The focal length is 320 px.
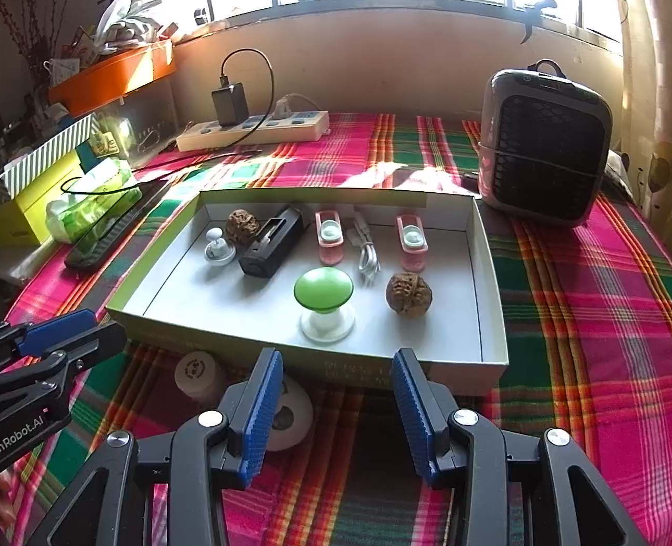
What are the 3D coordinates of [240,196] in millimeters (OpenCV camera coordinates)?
(-84, -67, 269)

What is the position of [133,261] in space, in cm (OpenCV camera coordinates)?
(-19.8, -1.2, 26.9)

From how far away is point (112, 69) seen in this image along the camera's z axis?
1.169 feet

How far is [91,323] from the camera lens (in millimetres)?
160

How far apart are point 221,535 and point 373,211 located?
238 mm

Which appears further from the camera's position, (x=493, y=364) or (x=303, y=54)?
(x=303, y=54)

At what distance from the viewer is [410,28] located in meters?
0.41

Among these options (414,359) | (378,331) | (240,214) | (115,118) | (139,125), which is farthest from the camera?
(139,125)

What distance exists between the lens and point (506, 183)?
0.24 metres

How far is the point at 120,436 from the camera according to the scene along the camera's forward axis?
62mm

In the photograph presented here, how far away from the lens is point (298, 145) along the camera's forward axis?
1.368 ft

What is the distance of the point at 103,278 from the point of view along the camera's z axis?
0.836ft

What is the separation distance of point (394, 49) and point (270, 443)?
570 millimetres

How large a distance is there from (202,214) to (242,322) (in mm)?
133

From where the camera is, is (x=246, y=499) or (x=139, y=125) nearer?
(x=246, y=499)

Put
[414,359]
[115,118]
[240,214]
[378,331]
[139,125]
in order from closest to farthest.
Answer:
[414,359] → [378,331] → [240,214] → [115,118] → [139,125]

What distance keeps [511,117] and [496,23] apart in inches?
13.85

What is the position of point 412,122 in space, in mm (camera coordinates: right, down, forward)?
(123, -242, 465)

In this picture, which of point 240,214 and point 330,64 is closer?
point 240,214

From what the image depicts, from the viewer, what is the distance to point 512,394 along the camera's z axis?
5.92 inches

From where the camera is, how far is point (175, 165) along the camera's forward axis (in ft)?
1.42

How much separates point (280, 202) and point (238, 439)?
0.727 ft
